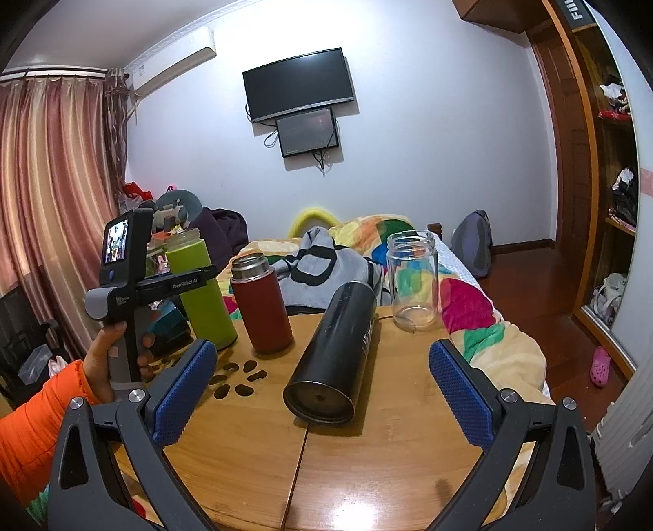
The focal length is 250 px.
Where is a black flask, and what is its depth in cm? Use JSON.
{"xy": [335, 360], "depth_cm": 21.0}
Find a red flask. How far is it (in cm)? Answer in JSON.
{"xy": [263, 302], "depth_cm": 30.5}
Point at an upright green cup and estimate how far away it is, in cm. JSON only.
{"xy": [210, 314], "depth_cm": 33.9}
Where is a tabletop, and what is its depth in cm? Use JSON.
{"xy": [367, 470], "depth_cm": 15.1}
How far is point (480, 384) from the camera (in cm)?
7.1
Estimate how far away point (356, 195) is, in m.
1.755
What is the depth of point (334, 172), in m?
1.708
